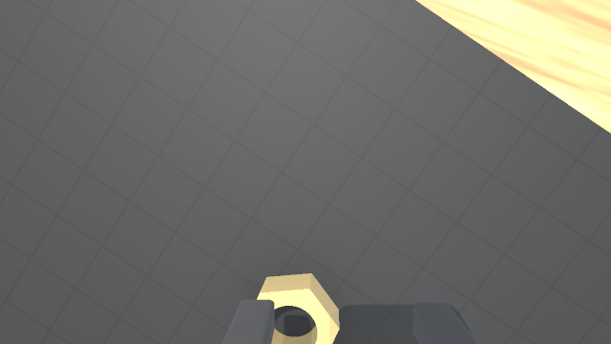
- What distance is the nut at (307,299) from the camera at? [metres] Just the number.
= 0.187
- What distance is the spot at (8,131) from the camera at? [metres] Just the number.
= 0.209
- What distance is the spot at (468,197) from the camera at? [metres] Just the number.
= 0.198
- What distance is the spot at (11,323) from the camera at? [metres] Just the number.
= 0.219
